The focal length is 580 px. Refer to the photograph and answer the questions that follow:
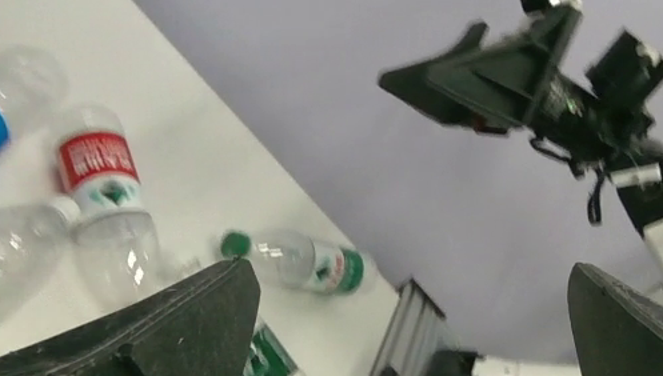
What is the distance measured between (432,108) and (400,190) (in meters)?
0.421

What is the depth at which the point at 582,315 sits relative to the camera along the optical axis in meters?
0.124

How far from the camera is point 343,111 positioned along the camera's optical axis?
0.884 m

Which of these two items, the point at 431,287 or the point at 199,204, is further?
the point at 431,287

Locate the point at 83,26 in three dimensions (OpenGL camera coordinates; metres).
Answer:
(-0.289, 0.191, -0.747)

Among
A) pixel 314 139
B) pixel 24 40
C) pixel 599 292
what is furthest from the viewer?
pixel 314 139

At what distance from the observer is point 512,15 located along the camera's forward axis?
76.0cm

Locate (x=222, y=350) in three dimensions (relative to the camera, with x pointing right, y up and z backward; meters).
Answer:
(-0.023, -0.035, -0.131)

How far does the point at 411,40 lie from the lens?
0.815 m

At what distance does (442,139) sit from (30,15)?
529mm

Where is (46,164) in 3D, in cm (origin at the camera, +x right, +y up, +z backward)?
(-26.4, 2.1, -59.5)

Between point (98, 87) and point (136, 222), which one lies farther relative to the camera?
point (98, 87)

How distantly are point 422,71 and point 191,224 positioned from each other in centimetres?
33.3

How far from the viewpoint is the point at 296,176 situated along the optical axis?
3.107ft

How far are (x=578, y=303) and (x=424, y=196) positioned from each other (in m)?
0.780

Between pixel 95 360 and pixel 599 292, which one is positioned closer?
pixel 95 360

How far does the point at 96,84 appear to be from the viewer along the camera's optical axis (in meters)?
0.705

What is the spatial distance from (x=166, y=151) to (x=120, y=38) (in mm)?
175

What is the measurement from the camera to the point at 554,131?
468mm

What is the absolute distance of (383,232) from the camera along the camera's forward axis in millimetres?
944

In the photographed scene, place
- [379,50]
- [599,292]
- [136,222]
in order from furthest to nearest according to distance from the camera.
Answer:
[379,50]
[136,222]
[599,292]

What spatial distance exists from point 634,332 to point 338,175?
33.01 inches

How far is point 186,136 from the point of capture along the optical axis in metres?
0.762
